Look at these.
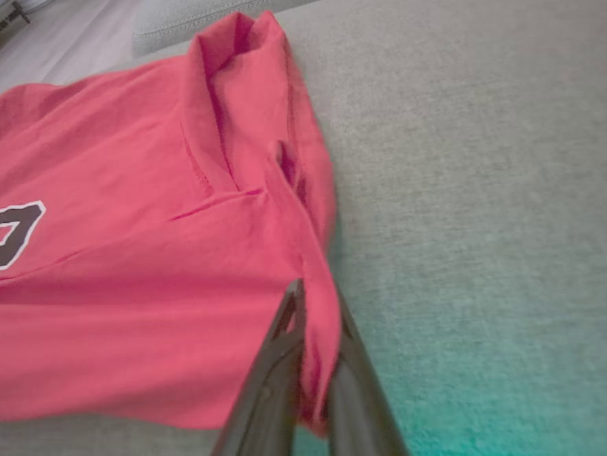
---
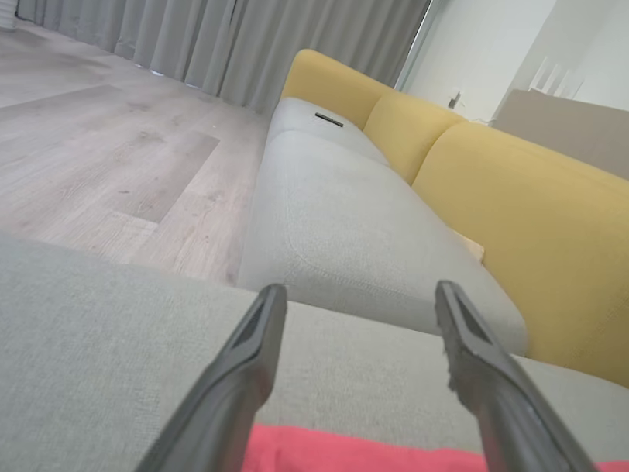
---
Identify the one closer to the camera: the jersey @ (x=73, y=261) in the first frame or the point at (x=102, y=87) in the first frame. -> The jersey @ (x=73, y=261) in the first frame.
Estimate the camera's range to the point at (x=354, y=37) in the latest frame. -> 3411mm.
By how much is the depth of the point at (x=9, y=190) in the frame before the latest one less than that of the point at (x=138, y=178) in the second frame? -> 1253mm.
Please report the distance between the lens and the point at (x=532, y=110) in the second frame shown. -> 1536mm.
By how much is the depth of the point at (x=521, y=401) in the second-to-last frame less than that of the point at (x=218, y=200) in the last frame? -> 1450mm.
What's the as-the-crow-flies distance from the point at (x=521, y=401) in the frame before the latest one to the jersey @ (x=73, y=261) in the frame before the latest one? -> 159mm.
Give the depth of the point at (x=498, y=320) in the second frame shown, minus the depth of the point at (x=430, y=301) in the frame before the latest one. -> 584mm.
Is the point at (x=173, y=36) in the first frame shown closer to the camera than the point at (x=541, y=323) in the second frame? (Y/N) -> Y.
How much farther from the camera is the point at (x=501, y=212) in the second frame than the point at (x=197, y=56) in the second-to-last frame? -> 832mm.
